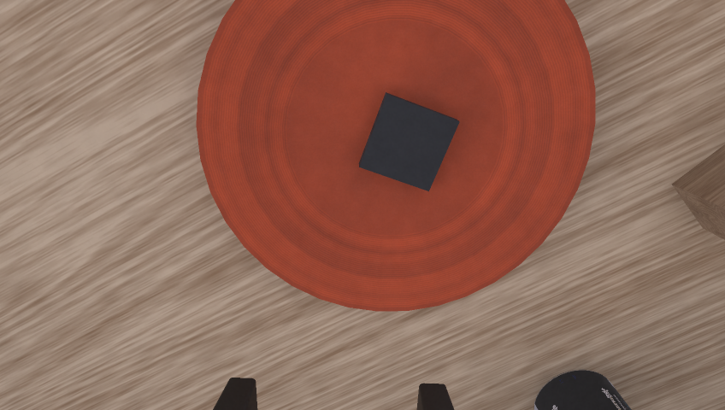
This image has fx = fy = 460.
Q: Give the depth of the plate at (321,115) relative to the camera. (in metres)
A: Approx. 0.286 m
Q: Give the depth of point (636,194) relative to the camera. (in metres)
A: Approx. 0.316 m
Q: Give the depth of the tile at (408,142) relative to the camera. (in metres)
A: Approx. 0.284 m
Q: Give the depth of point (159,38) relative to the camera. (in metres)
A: Approx. 0.270 m
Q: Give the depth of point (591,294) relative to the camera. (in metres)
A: Approx. 0.343 m
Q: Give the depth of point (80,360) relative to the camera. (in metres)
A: Approx. 0.347 m
